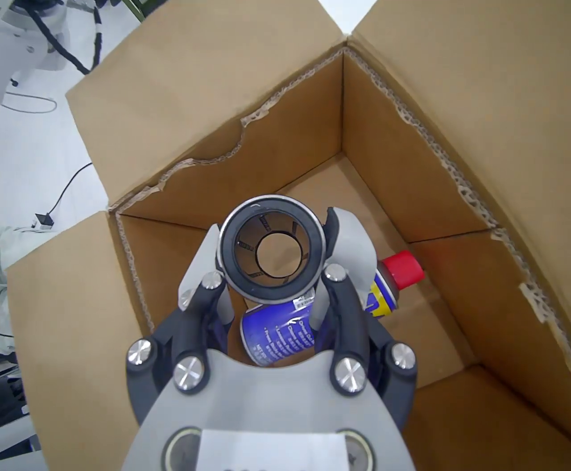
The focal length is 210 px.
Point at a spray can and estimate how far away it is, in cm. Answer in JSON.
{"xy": [274, 332], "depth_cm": 20.2}
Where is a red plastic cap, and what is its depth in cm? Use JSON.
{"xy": [407, 272], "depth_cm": 19.8}
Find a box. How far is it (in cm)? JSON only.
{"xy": [429, 123], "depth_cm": 11.2}
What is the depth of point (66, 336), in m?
0.155
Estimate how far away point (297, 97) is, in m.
0.159
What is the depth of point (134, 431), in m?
0.138
